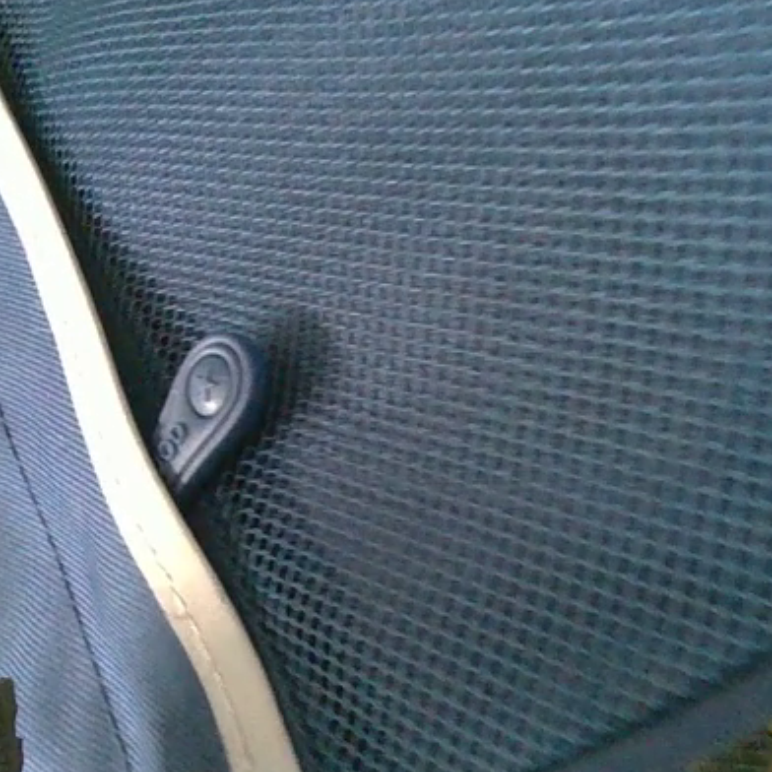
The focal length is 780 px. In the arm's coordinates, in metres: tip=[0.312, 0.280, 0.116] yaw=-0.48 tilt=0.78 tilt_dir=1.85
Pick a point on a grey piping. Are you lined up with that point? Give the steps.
Grey piping: at (170, 566)
Spot straight below the gripper: (353, 723)
Gap right in the picture ~ -0.022 m
Gap up in the picture ~ 0.019 m
Picture right, in the arm's axes = (cos(yaw), sin(yaw)) = (cos(-0.48), sin(-0.48)) = (0.887, -0.462)
Picture up, in the arm's axes = (-sin(yaw), cos(yaw)) = (0.462, 0.887)
Move = gap right * picture right + gap up * picture up = -0.022 * (0.887, -0.462) + 0.019 * (0.462, 0.887) = (-0.011, 0.027) m
Target = tip + move = (0.312, 0.280) + (-0.011, 0.027) = (0.301, 0.307) m
Distance to move = sqrt((-0.011)**2 + 0.027**2) = 0.029 m
Lined up (within 0.02 m)? 0.029 >= 0.02, so no
